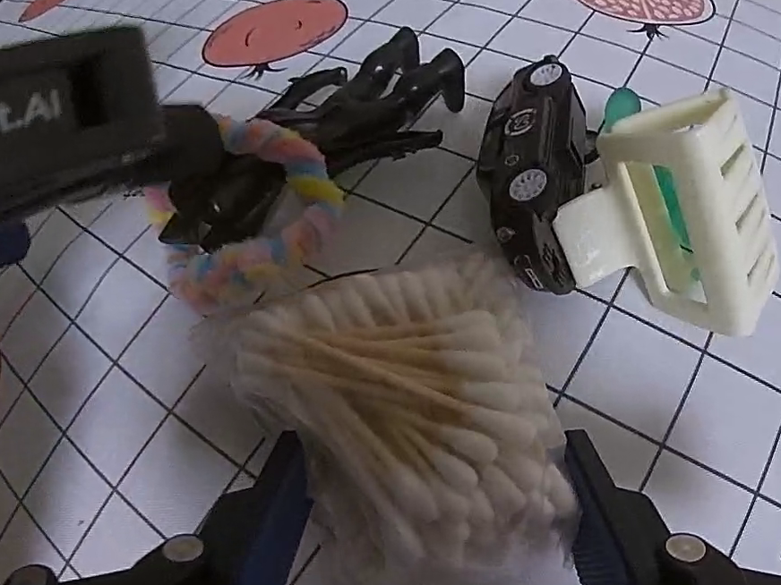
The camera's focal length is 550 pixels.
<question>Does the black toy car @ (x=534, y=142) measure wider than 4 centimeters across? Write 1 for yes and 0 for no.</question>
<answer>0</answer>
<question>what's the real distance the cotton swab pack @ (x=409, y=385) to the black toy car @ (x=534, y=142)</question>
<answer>6.7 centimeters</answer>
